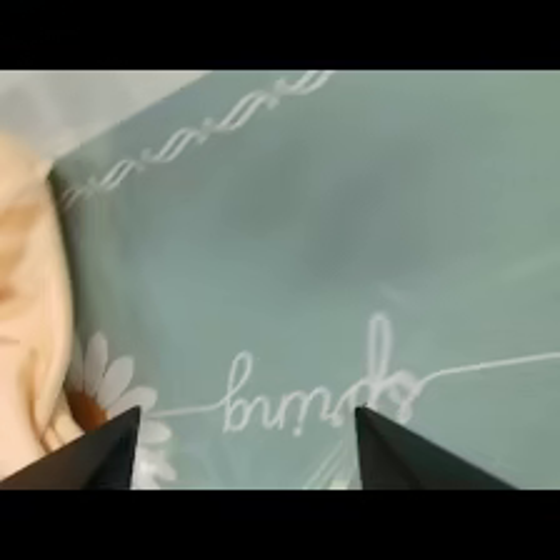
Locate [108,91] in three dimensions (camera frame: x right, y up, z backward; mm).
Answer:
(-60, 99, -258)

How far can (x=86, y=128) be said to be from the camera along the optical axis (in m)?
0.27

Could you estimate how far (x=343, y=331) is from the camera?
0.23 meters

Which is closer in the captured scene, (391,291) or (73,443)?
(73,443)

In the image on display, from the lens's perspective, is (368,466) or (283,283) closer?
(368,466)

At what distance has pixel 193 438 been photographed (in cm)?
29.3

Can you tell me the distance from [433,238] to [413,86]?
0.05 meters

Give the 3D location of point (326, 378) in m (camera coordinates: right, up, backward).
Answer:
(0.035, -0.029, -0.244)

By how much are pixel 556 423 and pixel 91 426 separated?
0.779ft

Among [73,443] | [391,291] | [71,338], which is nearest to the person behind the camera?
[73,443]

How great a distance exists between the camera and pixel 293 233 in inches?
9.18

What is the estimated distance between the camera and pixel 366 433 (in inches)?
7.16

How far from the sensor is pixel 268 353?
0.26m

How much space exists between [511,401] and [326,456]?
8.3 centimetres

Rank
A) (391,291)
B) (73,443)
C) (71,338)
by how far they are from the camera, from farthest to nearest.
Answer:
1. (71,338)
2. (391,291)
3. (73,443)

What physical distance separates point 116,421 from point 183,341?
0.10 m

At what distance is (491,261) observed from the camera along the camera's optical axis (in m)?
0.20

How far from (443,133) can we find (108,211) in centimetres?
15.7

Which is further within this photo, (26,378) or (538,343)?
(26,378)

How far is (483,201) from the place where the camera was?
195 mm

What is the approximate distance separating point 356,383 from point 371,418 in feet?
0.18

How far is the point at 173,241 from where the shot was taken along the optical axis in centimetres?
26.4

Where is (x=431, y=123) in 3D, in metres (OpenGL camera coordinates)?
(0.064, 0.064, -0.197)
